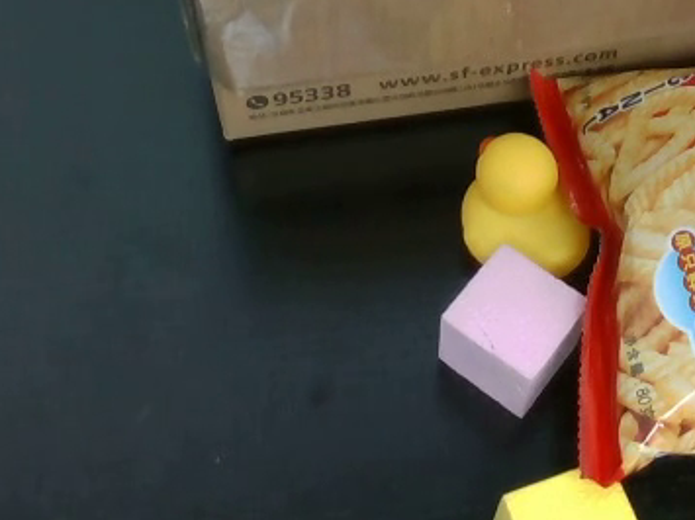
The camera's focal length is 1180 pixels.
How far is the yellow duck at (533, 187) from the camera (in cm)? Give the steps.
True span ~ 4.0 cm
Edge pixels: (520, 251), (542, 143)
Span in pixels = sqrt((542 - 520)**2 + (251 - 143)**2) = 110 px
Distance = focal length * true span / span in pixels = 1180 * 4.0 / 110 = 42.9 cm
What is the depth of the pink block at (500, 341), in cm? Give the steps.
True span ~ 4.6 cm
Edge pixels: (472, 381), (549, 275)
Span in pixels = sqrt((549 - 472)**2 + (381 - 275)**2) = 131 px
Distance = focal length * true span / span in pixels = 1180 * 4.6 / 131 = 41.4 cm
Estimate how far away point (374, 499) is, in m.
0.395
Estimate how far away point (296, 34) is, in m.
0.422
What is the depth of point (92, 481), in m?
0.399
